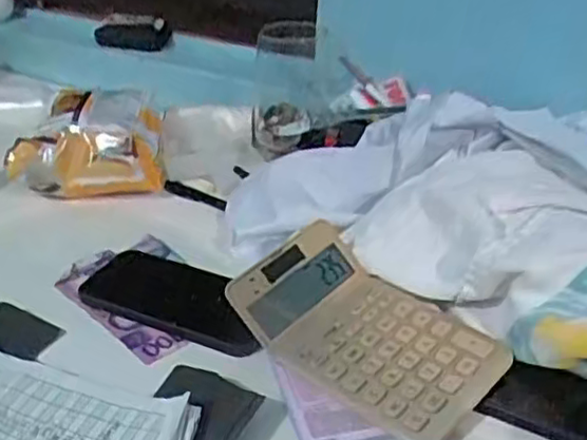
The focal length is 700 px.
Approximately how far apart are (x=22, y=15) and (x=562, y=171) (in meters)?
0.863

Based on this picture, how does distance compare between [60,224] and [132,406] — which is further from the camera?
[60,224]

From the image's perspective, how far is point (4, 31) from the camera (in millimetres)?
1096

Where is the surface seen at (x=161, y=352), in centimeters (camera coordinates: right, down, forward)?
(-9.7, 9.7, 49.7)

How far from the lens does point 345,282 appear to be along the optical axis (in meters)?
0.520

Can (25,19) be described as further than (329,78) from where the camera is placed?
Yes

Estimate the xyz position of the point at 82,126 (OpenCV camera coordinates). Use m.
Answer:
(-0.207, -0.092, 0.681)

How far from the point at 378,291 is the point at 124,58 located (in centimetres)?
62.0

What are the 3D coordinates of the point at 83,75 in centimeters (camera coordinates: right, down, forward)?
(-31.4, -21.5, 104.4)

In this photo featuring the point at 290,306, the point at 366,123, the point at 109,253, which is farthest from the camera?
the point at 366,123

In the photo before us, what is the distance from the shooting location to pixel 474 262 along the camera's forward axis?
0.487 meters

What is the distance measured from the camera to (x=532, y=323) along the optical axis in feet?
1.499

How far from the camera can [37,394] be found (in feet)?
1.454

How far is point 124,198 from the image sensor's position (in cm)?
69.2

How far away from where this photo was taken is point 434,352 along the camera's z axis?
46.6 cm

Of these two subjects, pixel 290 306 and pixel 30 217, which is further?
pixel 30 217

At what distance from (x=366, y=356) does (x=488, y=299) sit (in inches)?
3.80

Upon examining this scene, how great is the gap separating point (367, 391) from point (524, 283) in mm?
125

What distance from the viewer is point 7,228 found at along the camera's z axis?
2.113ft

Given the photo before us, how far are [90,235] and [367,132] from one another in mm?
275

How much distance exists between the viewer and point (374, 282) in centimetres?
52.7

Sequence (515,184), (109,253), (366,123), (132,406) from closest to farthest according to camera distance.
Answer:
(132,406) < (515,184) < (109,253) < (366,123)

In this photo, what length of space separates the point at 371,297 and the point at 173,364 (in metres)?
0.152
